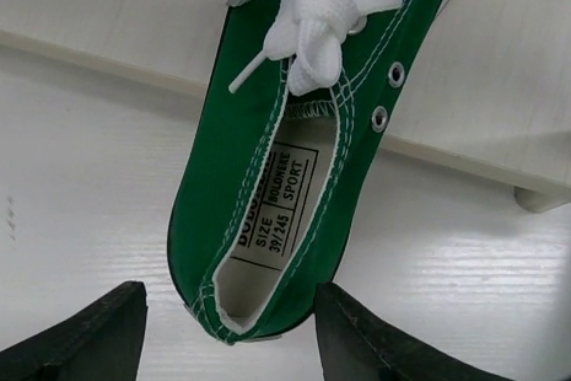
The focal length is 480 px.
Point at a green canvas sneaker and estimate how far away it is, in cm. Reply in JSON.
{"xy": [333, 14], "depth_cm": 12.0}
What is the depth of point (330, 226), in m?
0.15
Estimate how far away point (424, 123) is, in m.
0.20
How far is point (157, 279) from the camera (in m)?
0.27
